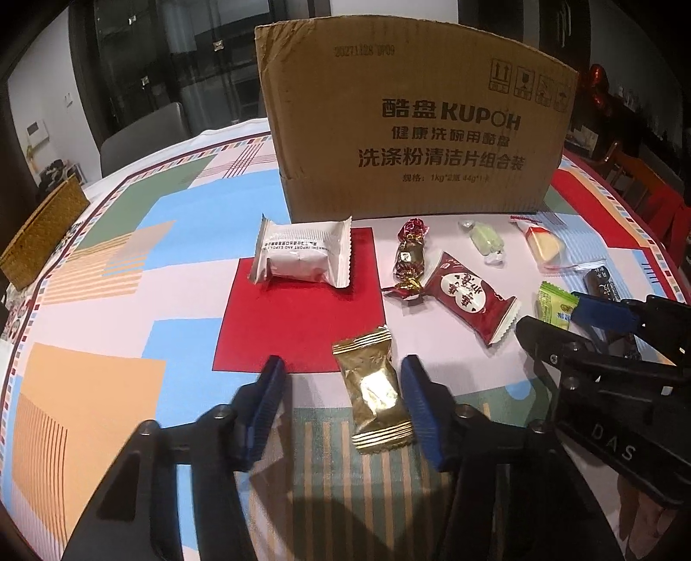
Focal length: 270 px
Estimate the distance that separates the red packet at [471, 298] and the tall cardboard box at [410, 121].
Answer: ~4.3 inches
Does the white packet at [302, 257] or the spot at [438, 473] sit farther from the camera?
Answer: the white packet at [302, 257]
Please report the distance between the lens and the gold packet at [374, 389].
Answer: ~4.3 inches
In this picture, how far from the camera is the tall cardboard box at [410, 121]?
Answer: ~5.2 inches
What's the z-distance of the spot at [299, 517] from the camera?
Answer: ~3.2 inches
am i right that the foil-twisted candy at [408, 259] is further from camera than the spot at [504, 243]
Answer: no
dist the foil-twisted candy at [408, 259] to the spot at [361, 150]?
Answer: ~2.9 inches
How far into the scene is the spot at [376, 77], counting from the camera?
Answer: ~4.3 inches
